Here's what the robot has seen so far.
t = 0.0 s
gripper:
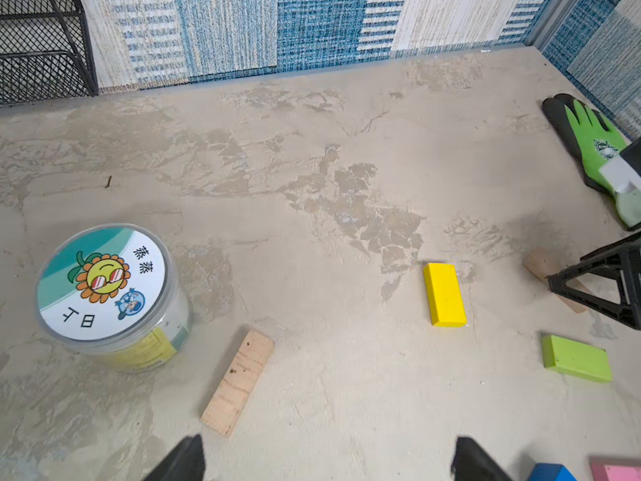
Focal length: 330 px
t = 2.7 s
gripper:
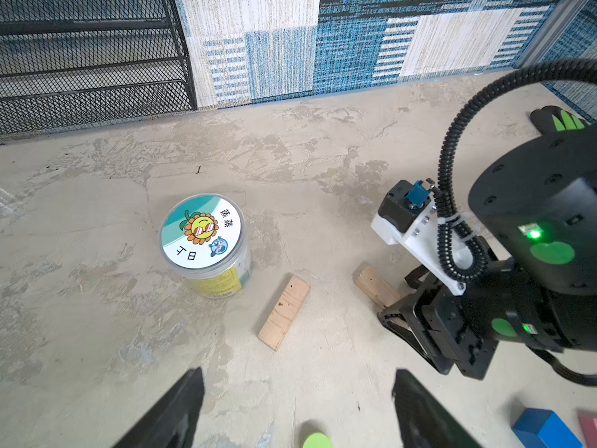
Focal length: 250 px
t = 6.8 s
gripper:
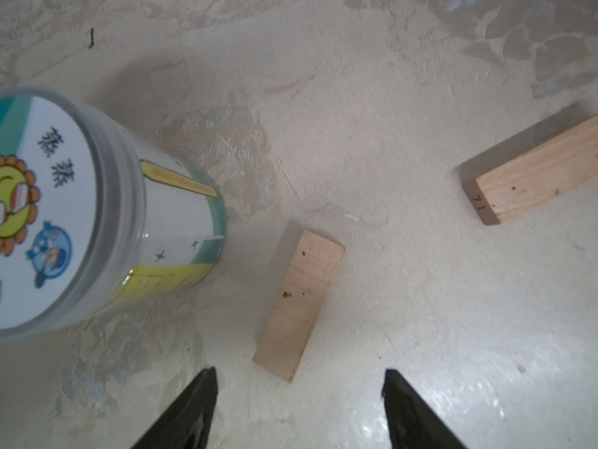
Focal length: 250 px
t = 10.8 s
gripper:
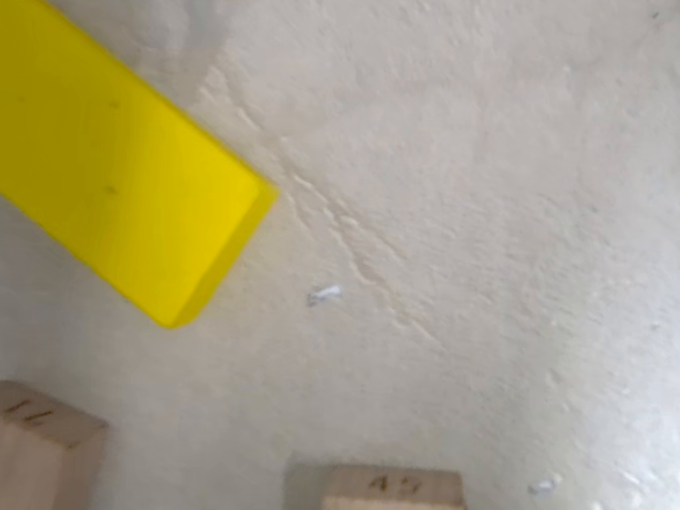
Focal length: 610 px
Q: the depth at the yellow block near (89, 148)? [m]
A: 0.107 m
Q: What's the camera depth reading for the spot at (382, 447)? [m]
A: 0.118 m
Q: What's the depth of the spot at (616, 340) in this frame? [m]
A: 0.111 m
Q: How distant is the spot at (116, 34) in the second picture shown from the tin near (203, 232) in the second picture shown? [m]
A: 0.324 m
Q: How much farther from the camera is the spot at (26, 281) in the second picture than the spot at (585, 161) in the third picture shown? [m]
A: 0.176 m
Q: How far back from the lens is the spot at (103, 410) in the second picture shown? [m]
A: 0.245 m
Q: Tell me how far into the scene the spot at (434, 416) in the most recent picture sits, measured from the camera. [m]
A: 0.116 m
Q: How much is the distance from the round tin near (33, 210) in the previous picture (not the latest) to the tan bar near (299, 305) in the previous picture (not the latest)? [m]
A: 0.115 m
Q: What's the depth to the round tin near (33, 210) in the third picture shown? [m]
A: 0.083 m
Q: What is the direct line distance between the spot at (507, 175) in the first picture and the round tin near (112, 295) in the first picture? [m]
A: 0.481 m
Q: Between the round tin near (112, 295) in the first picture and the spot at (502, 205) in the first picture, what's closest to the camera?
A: the round tin near (112, 295) in the first picture
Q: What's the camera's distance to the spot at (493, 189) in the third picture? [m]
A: 0.127 m
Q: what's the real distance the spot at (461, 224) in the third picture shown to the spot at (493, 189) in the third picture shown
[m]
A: 0.023 m
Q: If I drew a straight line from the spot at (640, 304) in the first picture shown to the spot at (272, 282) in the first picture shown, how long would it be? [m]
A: 0.320 m
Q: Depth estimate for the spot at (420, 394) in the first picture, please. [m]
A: 0.302 m
